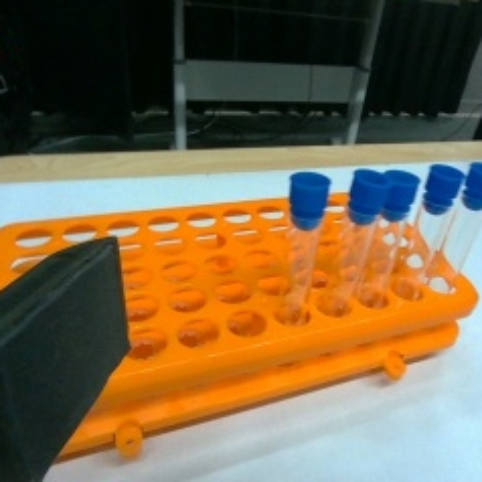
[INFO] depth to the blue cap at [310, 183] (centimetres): 18
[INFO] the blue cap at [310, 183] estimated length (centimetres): 2
